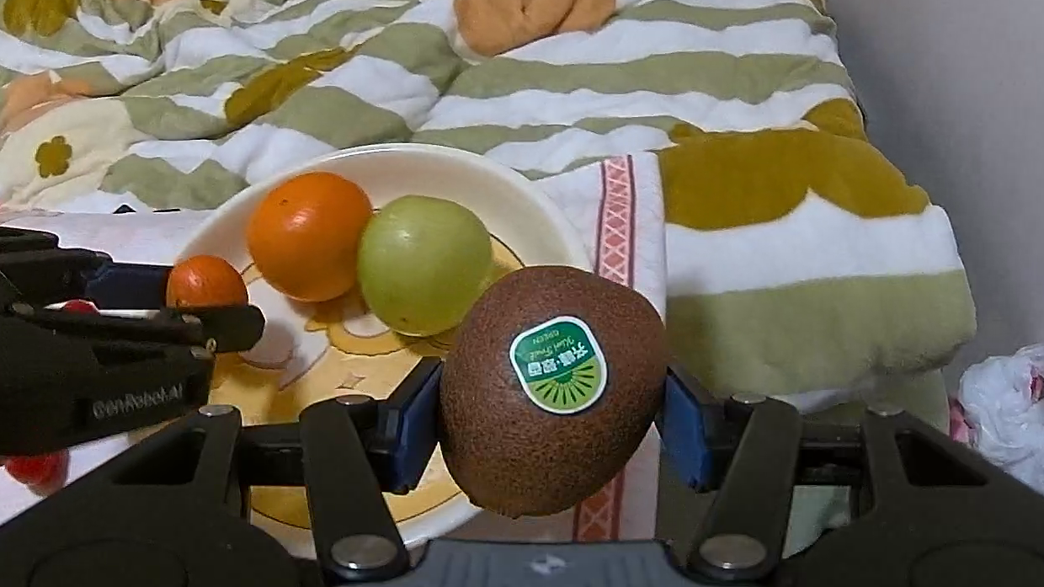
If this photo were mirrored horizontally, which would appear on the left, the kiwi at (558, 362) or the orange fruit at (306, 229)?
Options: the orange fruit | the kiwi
the kiwi
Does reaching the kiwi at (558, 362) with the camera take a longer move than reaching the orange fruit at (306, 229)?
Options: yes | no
no
